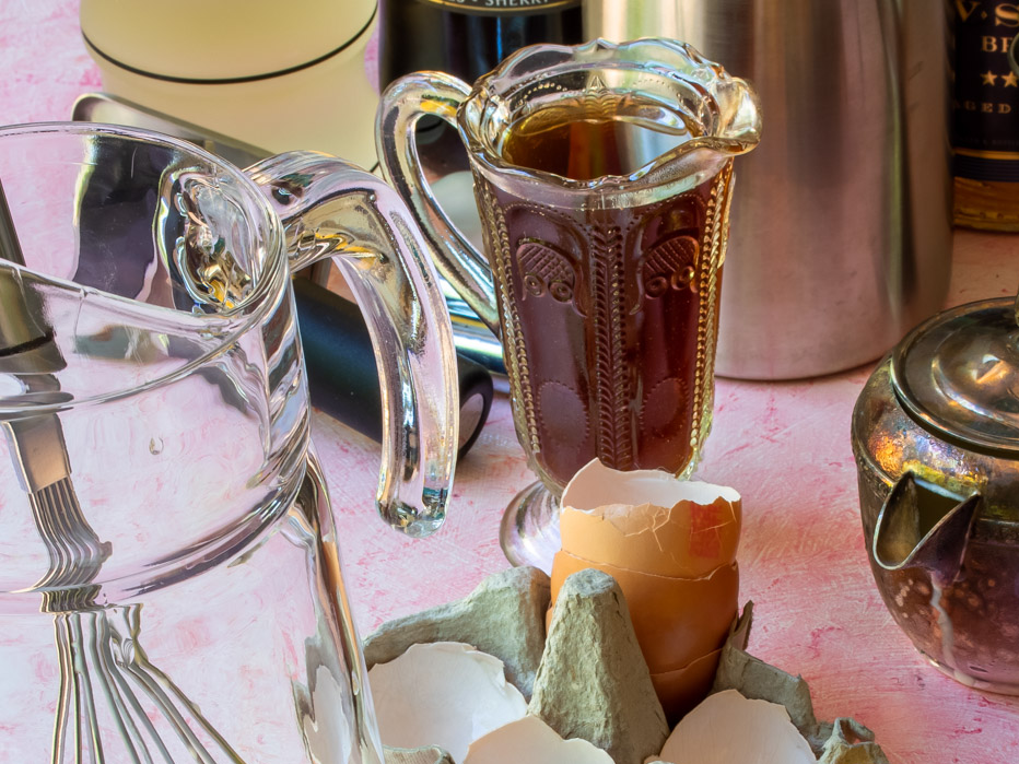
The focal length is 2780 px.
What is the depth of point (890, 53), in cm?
75.7
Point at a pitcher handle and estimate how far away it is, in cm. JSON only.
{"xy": [388, 316], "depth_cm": 57.5}
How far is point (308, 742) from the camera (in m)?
0.571
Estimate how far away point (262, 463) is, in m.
0.525
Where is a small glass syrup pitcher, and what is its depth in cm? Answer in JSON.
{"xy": [586, 245], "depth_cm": 67.9}
